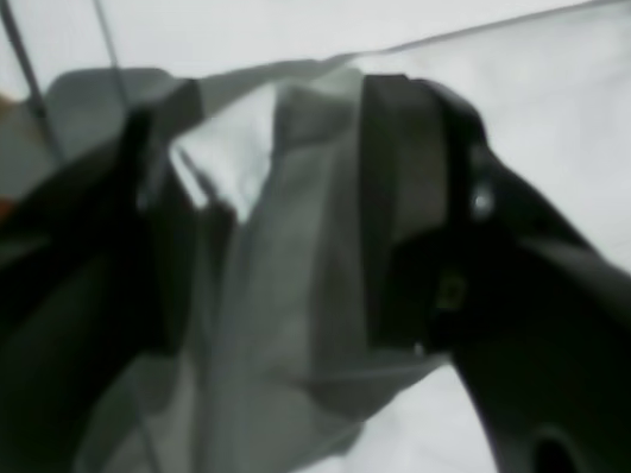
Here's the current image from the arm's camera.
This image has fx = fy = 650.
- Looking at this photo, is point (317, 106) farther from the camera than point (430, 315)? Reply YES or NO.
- YES
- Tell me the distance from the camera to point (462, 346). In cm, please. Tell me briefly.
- Roughly 9.4 cm.
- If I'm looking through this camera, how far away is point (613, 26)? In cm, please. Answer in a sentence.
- It's roughly 14.7 cm from the lens.
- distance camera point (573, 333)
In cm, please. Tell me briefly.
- 7.0 cm, roughly.
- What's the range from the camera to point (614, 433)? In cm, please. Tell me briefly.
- Around 6.5 cm.
